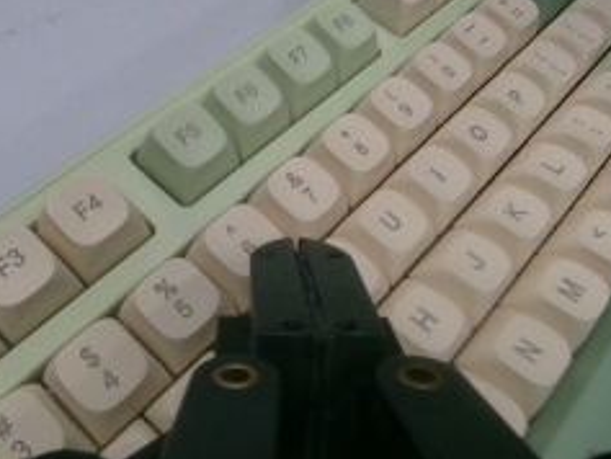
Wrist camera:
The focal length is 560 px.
The range from the camera to the surface at 375,52 is 162 millimetres.
The straight-line distance between the surface at 39,292 and the surface at 96,388 is 22 millimetres.
The offset in depth of the surface at 594,323 relative to the surface at 39,292 is 24 millimetres.
distance from the surface at 375,52 to the surface at 560,143 is roughly 54 millimetres
